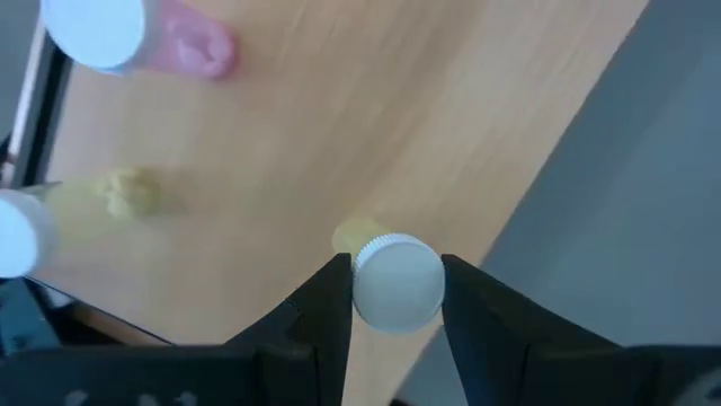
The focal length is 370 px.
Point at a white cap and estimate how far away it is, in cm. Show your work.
Position in the image: (399, 282)
Endpoints: (398, 234), (398, 332)
Size in pixels = 332 - 234 = 98 px
Physical size ~ 2.5 cm
Distance = focal length * physical size / size in pixels = 370 * 2.5 / 98 = 9.4 cm
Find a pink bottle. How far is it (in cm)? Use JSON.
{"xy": [124, 35], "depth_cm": 8.9}
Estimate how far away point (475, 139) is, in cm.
15.0
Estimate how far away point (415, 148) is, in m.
0.152
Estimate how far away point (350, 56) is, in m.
0.144
